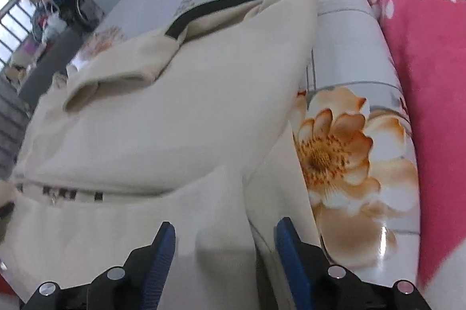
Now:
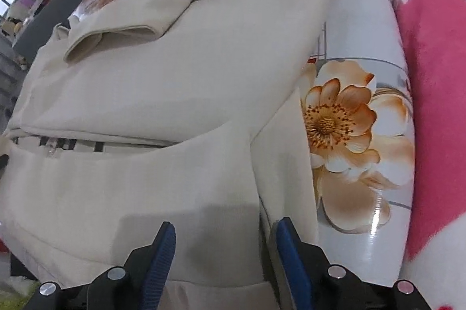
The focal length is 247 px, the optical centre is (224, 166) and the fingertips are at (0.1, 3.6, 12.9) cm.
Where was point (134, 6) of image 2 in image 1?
[126, 54]
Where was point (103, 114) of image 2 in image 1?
[102, 164]
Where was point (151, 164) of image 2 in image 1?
[148, 211]
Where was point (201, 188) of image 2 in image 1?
[197, 234]
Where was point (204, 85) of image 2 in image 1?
[196, 131]
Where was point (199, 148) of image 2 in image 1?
[193, 194]
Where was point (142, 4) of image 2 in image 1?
[133, 52]
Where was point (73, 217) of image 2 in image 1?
[77, 267]
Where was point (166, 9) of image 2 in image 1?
[157, 54]
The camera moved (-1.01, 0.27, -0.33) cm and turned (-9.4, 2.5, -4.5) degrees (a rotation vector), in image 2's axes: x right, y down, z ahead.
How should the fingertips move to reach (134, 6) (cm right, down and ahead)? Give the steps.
In image 1: (126, 54)
Lens distortion: too large to triangulate
Depth ≈ 21.2 cm
Right of the camera ≈ -9.7 cm
Down from the camera ≈ -17.3 cm
Offset = (right, down, depth) − fingertips = (-9.7, -17.3, 21.2) − (0.1, 3.6, 12.9) = (-9.8, -20.9, 8.3) cm
Between the fingers? no
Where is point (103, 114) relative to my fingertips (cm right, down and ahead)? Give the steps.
In image 1: (102, 164)
Lens distortion: significant, but it mostly cancels in the depth
Without the rotation = (102, 164) rotated by (9.4, -2.5, 4.5) degrees = (88, 112)
Shift in x = 88 − 103 = -15 px
Pixels from centre = 88 − 224 = -136 px
Depth = (focal length × move right − pixels from centre × move ahead) ÷ shift = (247 × (-1.01) − (-136) × (-0.33)) ÷ (-15) = (-249.47 − 44.88) ÷ (-15) = -294.35 ÷ (-15) = 19.6 cm
Right of the camera ≈ -10.7 cm
Down from the camera ≈ -4.6 cm
Offset = (right, down, depth) − fingertips = (-10.7, -4.6, 19.6) − (0.1, 3.6, 12.9) = (-10.8, -8.2, 6.7) cm
Between the fingers? no
